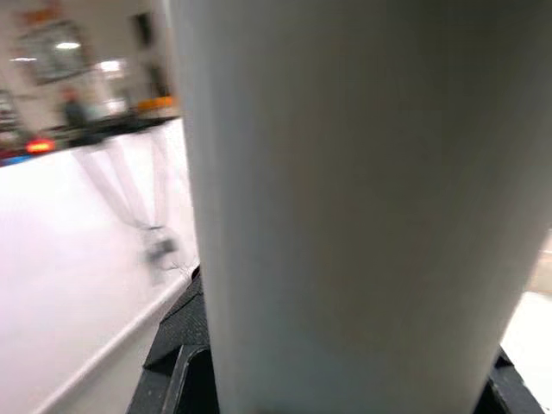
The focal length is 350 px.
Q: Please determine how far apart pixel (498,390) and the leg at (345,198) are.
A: Approximately 50 millimeters.
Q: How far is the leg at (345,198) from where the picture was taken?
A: Close to 40 millimeters.
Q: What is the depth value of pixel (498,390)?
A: Approximately 61 millimeters.
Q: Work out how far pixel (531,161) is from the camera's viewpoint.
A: It's roughly 39 millimeters from the lens.
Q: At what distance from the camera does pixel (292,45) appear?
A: Approximately 36 millimeters.
